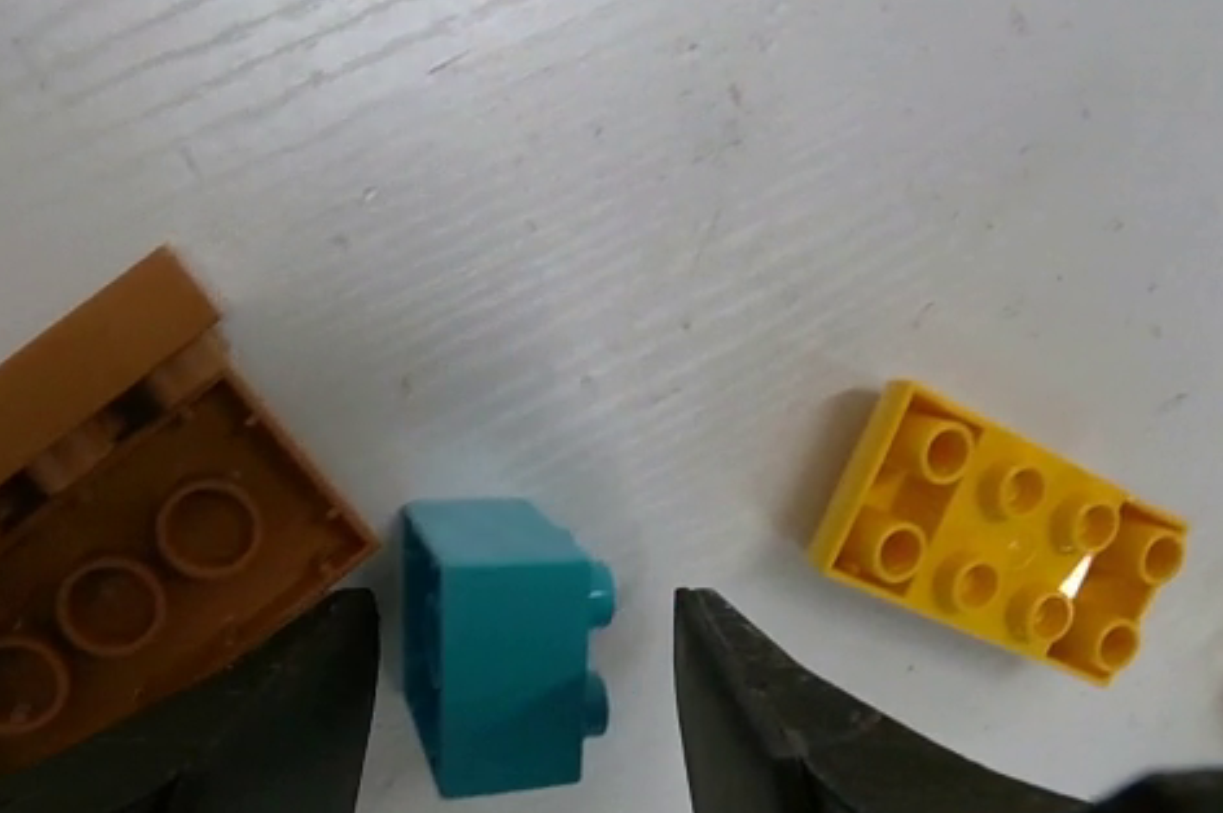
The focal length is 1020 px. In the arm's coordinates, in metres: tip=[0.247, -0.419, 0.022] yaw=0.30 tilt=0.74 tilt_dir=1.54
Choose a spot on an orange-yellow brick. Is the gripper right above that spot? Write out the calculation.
Orange-yellow brick: pixel (967, 524)
Going straight down, the gripper lands at: (516, 609)
Gap right in the picture ≈ 0.068 m
Gap up in the picture ≈ 0.010 m
Picture right, in the arm's axes = (cos(yaw), sin(yaw)) = (cos(0.30), sin(0.30)) = (0.955, 0.296)
Picture up, in the arm's axes = (-sin(yaw), cos(yaw)) = (-0.296, 0.955)
Move = gap right * picture right + gap up * picture up = 0.068 * (0.955, 0.296) + 0.010 * (-0.296, 0.955) = (0.062, 0.030) m
Goal = tip + move = (0.247, -0.419) + (0.062, 0.030) = (0.309, -0.389) m
Distance to move = sqrt(0.062^2 + 0.030^2) = 0.069 m
Lined up (within 0.02 m)? 0.069 >= 0.02, so no
